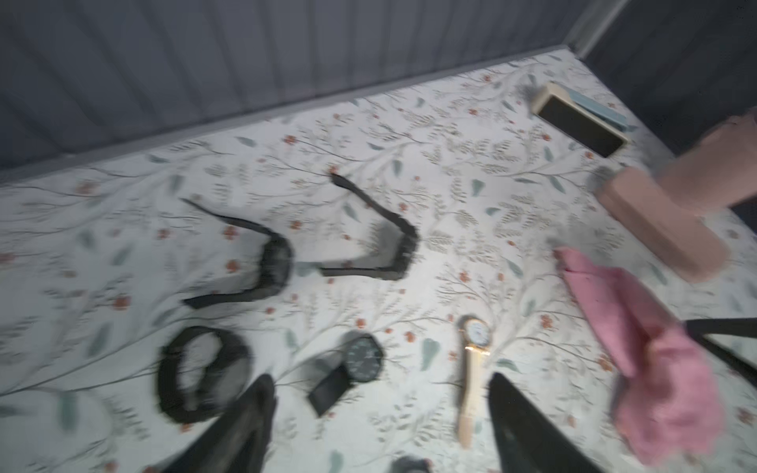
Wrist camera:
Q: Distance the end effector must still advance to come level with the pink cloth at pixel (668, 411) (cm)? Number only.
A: 9.6
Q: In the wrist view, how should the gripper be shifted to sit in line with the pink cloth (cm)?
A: 28.6 right and 17.2 down
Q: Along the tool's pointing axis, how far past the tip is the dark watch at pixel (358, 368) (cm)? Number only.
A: 11.4
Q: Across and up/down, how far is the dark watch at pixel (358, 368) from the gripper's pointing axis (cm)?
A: 1.8 left and 13.6 down
